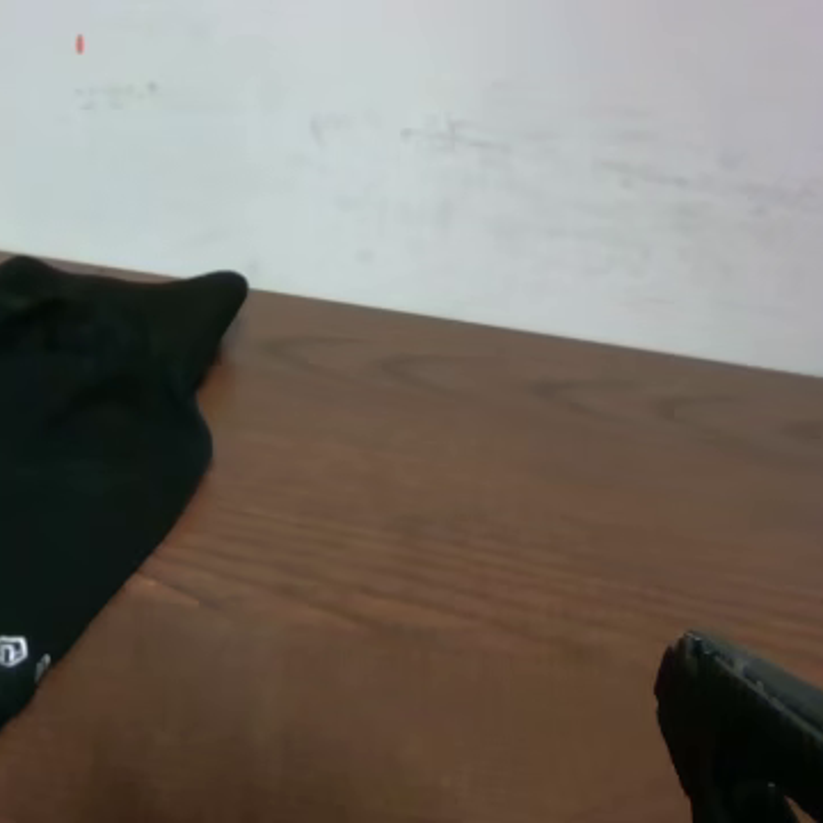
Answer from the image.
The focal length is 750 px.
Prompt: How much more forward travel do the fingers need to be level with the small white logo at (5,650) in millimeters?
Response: around 138 mm

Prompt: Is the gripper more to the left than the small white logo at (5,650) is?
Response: no

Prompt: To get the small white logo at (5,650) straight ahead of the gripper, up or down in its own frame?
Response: down

